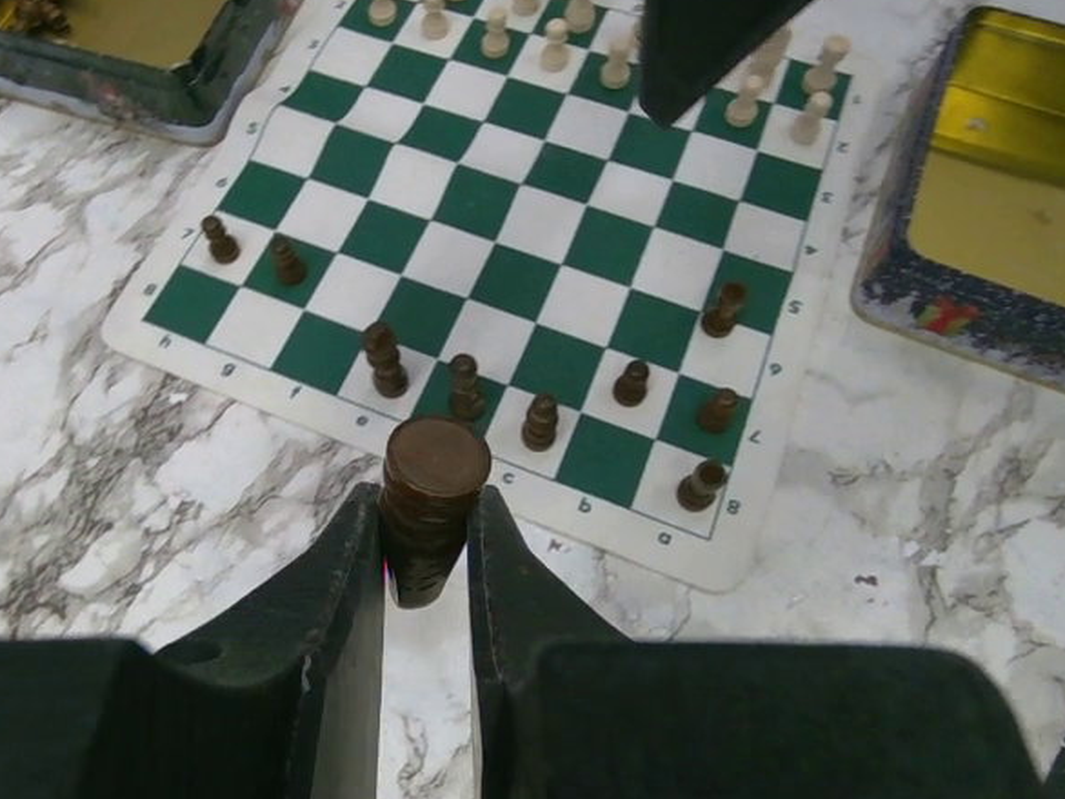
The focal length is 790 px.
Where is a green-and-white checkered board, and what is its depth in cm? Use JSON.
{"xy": [515, 222], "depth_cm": 41.9}
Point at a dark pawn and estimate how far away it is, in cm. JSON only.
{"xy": [382, 353], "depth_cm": 34.3}
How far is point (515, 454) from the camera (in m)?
0.369
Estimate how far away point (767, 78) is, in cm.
44.9
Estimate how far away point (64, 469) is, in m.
0.372
